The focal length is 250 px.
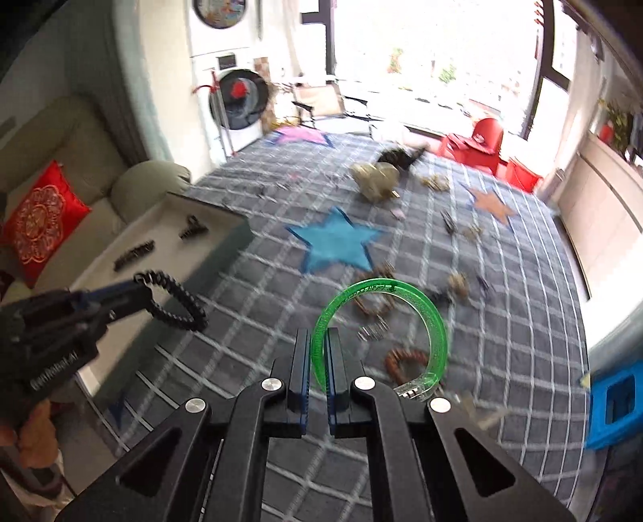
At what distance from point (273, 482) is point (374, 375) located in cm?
13.4

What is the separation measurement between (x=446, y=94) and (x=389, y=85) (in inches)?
19.15

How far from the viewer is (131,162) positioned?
81.8cm

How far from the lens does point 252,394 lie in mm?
74

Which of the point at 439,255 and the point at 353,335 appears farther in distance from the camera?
the point at 439,255

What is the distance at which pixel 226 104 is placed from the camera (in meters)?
1.380

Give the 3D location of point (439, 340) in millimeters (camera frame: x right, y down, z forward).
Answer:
(66, 35, 116)

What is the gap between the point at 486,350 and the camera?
0.211 metres

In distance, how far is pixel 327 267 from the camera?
289 millimetres

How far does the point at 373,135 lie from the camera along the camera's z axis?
152.3cm

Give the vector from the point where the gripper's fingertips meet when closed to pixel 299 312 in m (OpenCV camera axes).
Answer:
(-0.016, 0.002, 0.123)

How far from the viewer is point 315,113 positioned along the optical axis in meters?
1.465

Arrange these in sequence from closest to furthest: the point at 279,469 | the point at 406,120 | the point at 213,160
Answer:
the point at 279,469 → the point at 213,160 → the point at 406,120

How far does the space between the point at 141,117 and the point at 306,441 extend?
1116 millimetres

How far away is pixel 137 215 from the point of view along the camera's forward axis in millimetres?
523

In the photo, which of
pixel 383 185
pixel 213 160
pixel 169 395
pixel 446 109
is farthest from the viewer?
pixel 446 109

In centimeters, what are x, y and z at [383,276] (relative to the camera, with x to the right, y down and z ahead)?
(8.0, 0.2, 27.8)

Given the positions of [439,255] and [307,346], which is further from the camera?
[439,255]

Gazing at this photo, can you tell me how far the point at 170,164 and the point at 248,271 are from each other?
1.943 feet

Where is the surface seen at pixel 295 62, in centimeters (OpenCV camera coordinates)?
(-16.0, -175.2, 148.3)

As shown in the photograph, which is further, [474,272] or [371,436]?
[474,272]

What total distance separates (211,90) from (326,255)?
1.211 meters

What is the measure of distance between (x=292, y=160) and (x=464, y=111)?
6.321 ft

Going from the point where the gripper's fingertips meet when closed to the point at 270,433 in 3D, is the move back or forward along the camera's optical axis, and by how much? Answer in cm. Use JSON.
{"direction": "back", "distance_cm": 6.2}

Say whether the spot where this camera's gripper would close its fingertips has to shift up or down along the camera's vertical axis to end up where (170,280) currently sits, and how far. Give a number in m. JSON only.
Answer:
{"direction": "up", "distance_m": 0.032}

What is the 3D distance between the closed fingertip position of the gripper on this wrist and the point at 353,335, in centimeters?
11.3

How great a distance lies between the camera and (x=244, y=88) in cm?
134.5
